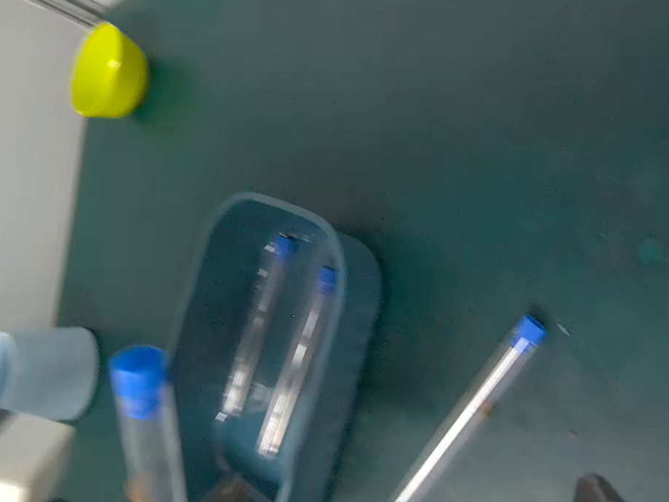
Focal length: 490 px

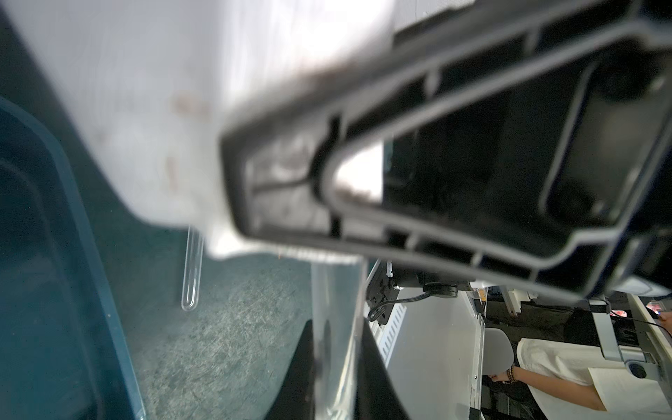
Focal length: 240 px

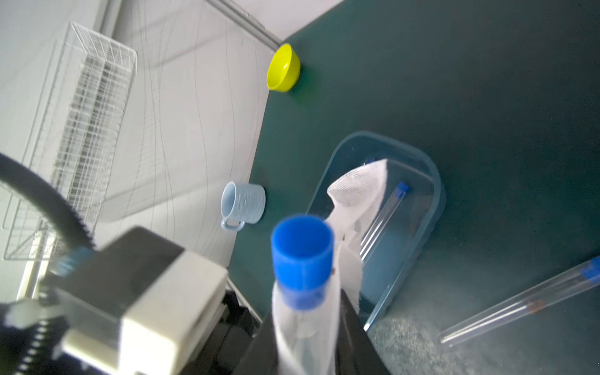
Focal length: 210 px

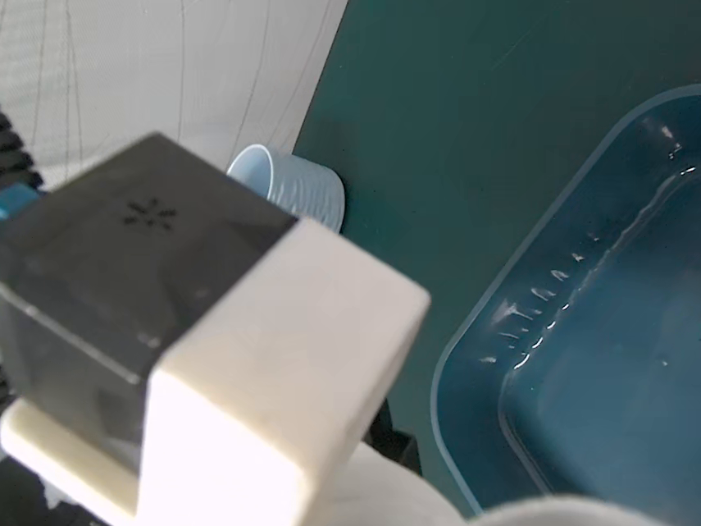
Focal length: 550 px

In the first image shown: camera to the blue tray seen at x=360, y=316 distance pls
The blue tray seen at x=360, y=316 sits 14.3 inches from the camera.

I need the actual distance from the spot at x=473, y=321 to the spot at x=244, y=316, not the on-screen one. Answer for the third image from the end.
Between the spot at x=473, y=321 and the spot at x=244, y=316, the distance is 30.4 inches.

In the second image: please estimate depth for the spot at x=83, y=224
The distance between the lens and the spot at x=83, y=224 is 5.4 inches.

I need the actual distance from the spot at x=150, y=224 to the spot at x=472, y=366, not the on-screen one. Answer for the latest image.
The spot at x=150, y=224 and the spot at x=472, y=366 are 12.0 inches apart.

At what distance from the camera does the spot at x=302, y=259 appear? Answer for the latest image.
The z-distance from the camera to the spot at x=302, y=259 is 2.9 inches.

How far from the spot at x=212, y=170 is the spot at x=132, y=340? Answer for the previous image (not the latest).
A string stretched from the spot at x=132, y=340 to the spot at x=212, y=170 would measure 23.9 inches.

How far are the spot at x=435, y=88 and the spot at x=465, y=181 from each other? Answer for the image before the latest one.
A string stretched from the spot at x=435, y=88 to the spot at x=465, y=181 would measure 5.1 inches.

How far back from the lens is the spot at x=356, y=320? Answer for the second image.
The spot at x=356, y=320 has a depth from the camera of 3.1 inches.

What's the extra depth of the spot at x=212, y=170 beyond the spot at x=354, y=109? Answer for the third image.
The depth of the spot at x=212, y=170 exceeds that of the spot at x=354, y=109 by 9.1 inches.

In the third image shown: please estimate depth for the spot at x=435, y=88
The z-distance from the camera to the spot at x=435, y=88 is 11.6 inches.

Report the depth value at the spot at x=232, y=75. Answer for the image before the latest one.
The distance between the camera and the spot at x=232, y=75 comes out to 24.8 inches.

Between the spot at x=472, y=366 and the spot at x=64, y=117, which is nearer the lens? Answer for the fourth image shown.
Weighing the spot at x=64, y=117 against the spot at x=472, y=366 for camera distance, the nearer is the spot at x=472, y=366.

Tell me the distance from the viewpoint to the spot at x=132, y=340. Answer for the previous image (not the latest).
Looking through the camera, the spot at x=132, y=340 is about 2.8 inches away.

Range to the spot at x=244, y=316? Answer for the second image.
The scene depth at the spot at x=244, y=316 is 10.0 inches.

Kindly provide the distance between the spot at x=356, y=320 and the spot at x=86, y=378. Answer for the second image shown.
The segment joining the spot at x=356, y=320 and the spot at x=86, y=378 has a length of 8.6 inches.

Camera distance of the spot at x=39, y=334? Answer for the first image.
The camera sees the spot at x=39, y=334 at a depth of 24.4 inches.

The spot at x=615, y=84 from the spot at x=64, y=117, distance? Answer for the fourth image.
The spot at x=615, y=84 and the spot at x=64, y=117 are 18.9 inches apart.

